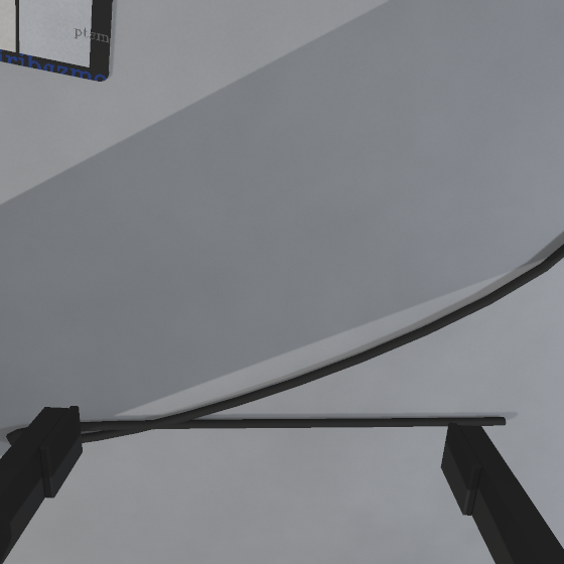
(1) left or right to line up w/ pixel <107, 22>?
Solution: left
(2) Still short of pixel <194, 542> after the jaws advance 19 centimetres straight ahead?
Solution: no
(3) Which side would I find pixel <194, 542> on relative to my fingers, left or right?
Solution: left
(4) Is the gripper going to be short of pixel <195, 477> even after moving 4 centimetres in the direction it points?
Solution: yes
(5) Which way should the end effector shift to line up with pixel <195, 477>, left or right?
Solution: left
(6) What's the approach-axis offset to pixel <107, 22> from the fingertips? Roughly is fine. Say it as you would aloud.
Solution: six centimetres
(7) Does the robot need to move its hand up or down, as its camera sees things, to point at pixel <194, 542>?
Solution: down
